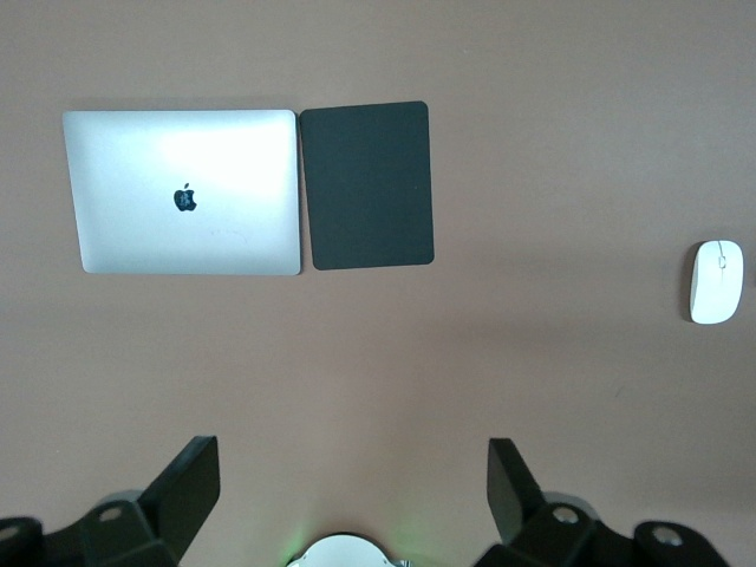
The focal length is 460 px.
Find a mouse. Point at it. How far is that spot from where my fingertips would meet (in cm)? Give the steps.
Where the fingertips would meet: at (353, 461), depth ≈ 16.4 cm
Mouse: at (717, 281), depth ≈ 58.8 cm
Ahead = object depth − fingertip depth = 58.8 − 16.4 = 42.4 cm
Right of the fingertips ≈ 44.6 cm
Down from the fingertips ≈ -7.1 cm
Distance = √(ahead² + right² + down²) = √(42.4² + 44.6² + (-7.1)²) = 61.9 cm
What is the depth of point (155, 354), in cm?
65.3
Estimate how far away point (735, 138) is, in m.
0.573
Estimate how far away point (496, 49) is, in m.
0.557
